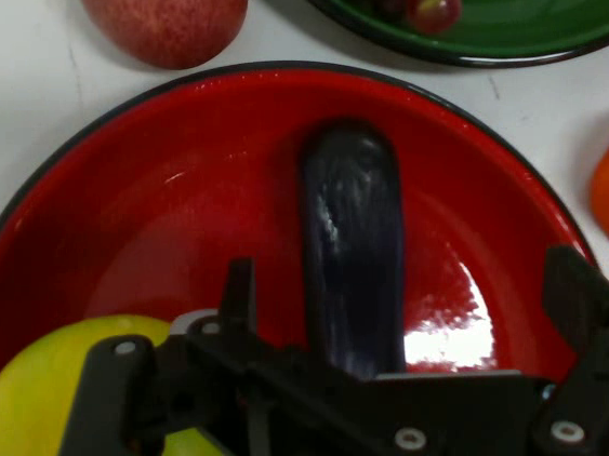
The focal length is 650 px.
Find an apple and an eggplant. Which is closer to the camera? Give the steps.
Apple: at (37, 397), depth: about 18.6 cm
Eggplant: at (351, 240), depth: about 23.0 cm
Depths: 18.6 < 23.0
Answer: apple
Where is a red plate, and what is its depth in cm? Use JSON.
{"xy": [183, 209], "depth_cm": 25.9}
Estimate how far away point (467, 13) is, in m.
0.272
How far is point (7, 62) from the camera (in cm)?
26.3
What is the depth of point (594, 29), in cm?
25.3
